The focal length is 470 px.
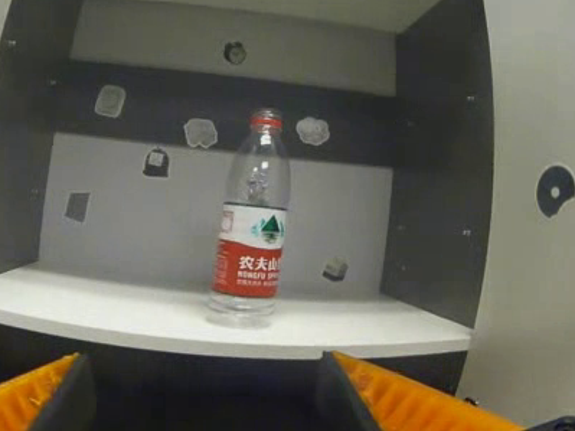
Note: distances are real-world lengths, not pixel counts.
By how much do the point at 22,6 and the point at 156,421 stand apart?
0.584 m

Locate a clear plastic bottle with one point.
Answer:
(252, 218)

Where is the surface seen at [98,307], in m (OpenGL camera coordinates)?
(-0.171, -0.104, -0.401)

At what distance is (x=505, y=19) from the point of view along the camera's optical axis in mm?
371

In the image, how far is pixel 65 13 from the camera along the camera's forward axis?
0.497m

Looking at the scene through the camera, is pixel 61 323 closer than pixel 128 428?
Yes

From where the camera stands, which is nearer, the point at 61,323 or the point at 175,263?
the point at 61,323

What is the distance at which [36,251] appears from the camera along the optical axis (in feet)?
1.873

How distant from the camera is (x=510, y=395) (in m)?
0.337

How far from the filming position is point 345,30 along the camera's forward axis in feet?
2.113

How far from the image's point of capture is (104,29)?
56.7 cm

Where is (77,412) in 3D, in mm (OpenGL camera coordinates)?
(-64, -77, -127)

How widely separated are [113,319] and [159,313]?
0.195 ft

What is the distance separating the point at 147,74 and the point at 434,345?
52.4 centimetres

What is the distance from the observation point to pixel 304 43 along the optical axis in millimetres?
633

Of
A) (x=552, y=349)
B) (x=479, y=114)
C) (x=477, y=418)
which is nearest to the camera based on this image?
(x=477, y=418)

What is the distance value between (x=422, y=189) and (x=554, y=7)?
31.5cm

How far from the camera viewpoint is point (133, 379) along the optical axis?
60.6cm
